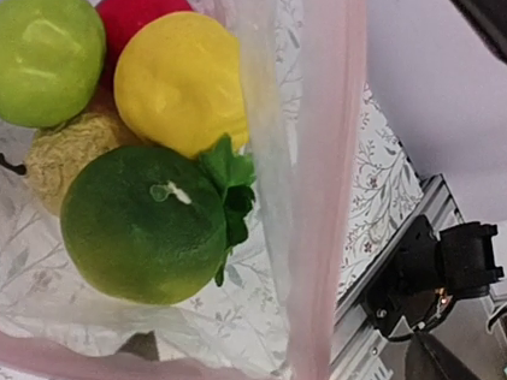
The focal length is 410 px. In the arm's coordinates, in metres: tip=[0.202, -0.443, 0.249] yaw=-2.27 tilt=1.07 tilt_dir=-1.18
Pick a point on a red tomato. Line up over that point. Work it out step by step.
Red tomato: pixel (136, 5)
Spot straight below the gripper: (74, 325)
Gap right in the picture ≈ -0.030 m (as if seen from straight overhead; perspective puts the point's pixel right of the landing spot)
Gap up in the picture ≈ 0.169 m
Picture right, in the arm's axes = (cos(yaw), sin(yaw)) = (cos(-2.27), sin(-2.27)) = (-0.644, -0.765)
Picture up, in the arm's axes = (-sin(yaw), cos(yaw)) = (0.765, -0.644)
Move = gap right · picture right + gap up · picture up = -0.030 · (-0.644, -0.765) + 0.169 · (0.765, -0.644) = (0.149, -0.086) m
New position = tip + move = (0.202, -0.443) + (0.149, -0.086) = (0.351, -0.529) m
Length of the move = √(0.149² + (-0.086)²) = 0.172 m
Lined up before moving (within 0.02 m)? 0.172 ≥ 0.02, so no
